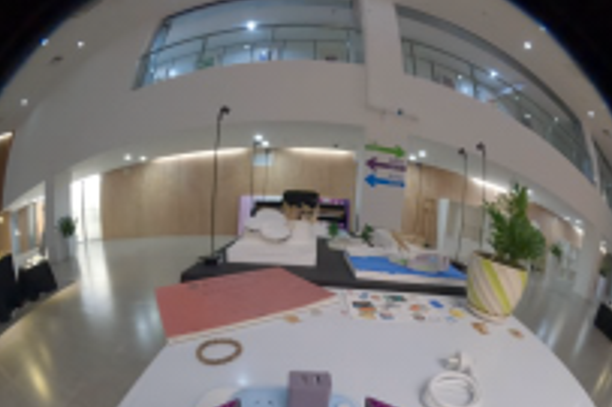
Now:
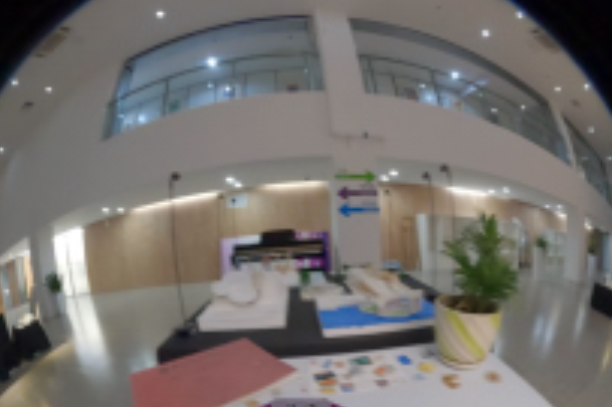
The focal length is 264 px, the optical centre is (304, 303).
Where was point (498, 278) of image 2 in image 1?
[529, 240]
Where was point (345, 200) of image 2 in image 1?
[372, 170]
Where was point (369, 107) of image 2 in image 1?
[406, 86]
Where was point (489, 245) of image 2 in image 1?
[522, 208]
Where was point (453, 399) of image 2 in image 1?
[483, 342]
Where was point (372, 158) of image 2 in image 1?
[404, 135]
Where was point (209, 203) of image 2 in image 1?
[233, 159]
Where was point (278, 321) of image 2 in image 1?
[309, 260]
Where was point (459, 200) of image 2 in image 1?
[483, 192]
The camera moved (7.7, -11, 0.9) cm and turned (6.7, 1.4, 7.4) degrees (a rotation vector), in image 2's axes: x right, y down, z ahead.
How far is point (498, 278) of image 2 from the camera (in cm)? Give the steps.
Match in image 1: (529, 240)
Lens distortion: too large to triangulate
Depth by eye ≈ 45.4 cm
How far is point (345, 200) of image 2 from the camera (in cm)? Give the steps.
Match in image 1: (372, 170)
Lens distortion: too large to triangulate
Depth by eye ≈ 341.4 cm
